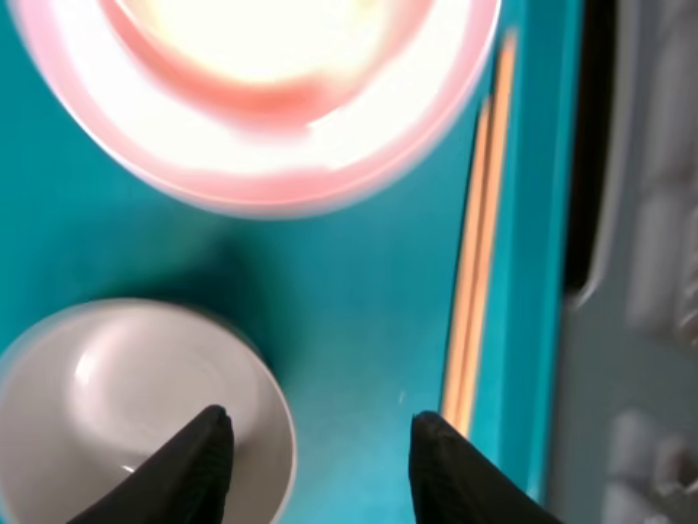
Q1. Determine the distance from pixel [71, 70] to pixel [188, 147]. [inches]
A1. Roughly 2.0 inches.

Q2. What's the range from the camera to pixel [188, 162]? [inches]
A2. It's roughly 7.5 inches from the lens.

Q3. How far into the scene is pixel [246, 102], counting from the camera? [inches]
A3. It's roughly 7.7 inches from the lens.

